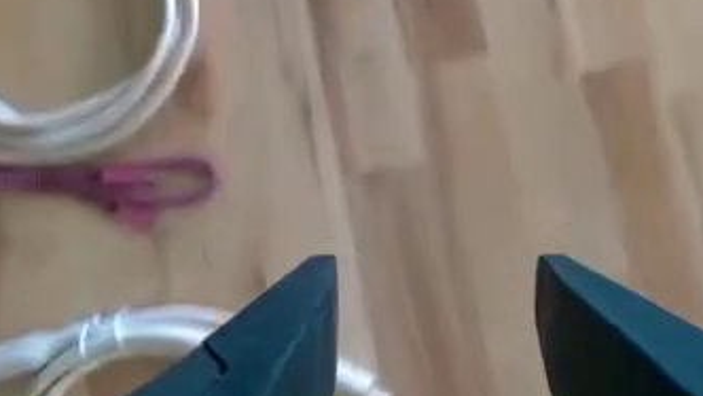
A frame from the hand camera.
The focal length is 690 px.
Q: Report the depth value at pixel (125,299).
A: 13.2 inches
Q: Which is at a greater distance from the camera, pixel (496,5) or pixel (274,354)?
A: pixel (496,5)
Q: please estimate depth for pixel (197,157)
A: 13.5 inches
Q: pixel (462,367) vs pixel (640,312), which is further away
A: pixel (462,367)
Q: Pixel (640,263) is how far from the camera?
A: 13.3 inches
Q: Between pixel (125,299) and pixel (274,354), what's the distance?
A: 11.2 inches
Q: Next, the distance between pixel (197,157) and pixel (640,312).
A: 11.3 inches
